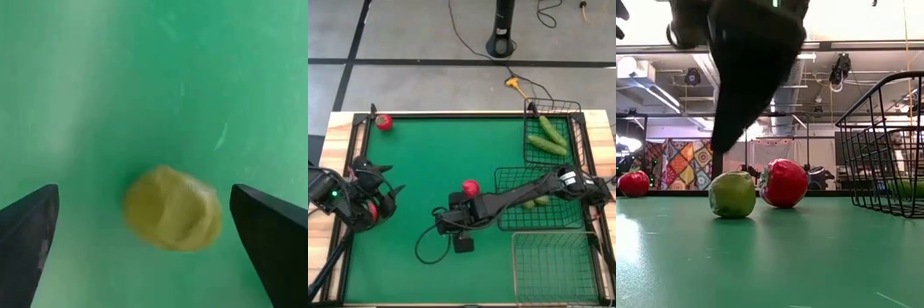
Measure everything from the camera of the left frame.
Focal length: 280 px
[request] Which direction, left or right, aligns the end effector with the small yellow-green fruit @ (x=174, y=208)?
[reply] Right.
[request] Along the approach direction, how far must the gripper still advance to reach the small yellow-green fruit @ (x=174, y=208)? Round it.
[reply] 3cm.
